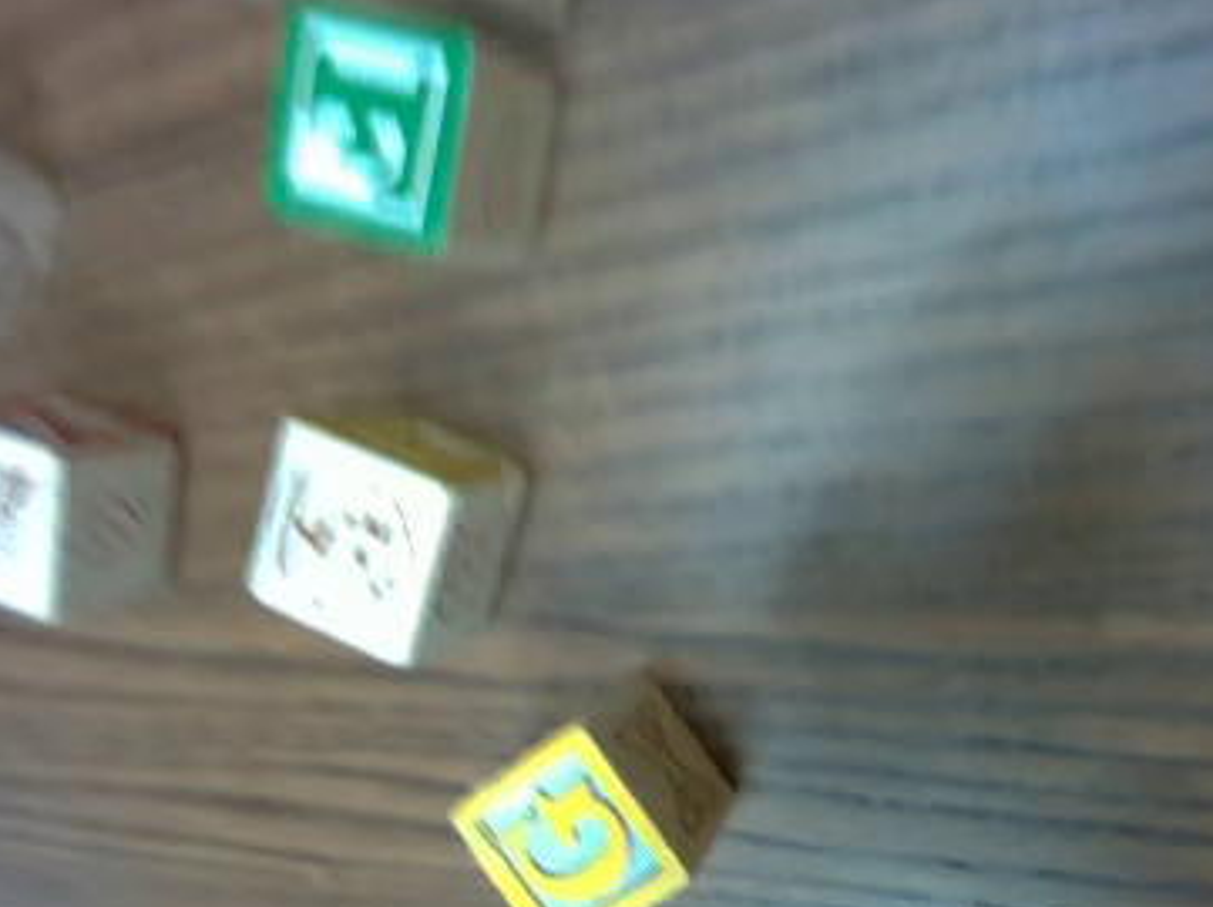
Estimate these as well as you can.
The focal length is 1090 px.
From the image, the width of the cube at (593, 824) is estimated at 0.04m.
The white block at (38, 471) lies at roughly 0.18m from the camera.
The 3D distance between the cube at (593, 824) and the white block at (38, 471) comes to 0.11m.
